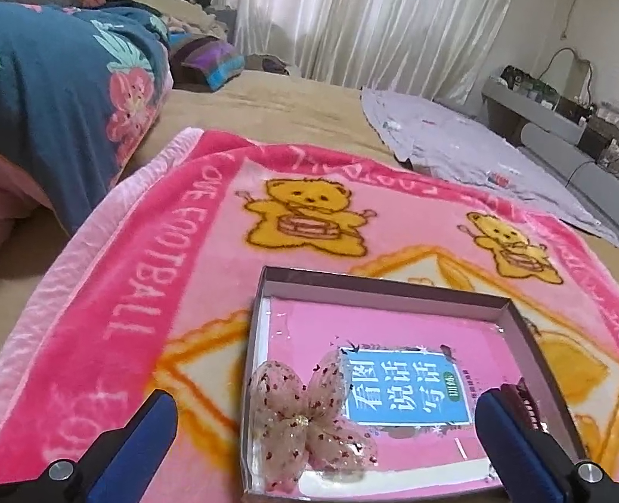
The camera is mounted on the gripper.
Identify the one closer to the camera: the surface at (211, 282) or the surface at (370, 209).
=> surface at (211, 282)
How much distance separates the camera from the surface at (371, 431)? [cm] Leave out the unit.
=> 26.7
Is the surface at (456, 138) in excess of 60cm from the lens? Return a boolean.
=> True
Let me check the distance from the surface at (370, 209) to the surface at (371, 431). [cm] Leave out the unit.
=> 38.4
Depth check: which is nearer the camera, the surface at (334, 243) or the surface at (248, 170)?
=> surface at (334, 243)
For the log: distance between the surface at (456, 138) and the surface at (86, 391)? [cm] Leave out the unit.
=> 128.9
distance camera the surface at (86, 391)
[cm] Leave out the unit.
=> 24.9
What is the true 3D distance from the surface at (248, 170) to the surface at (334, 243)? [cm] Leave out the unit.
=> 22.0
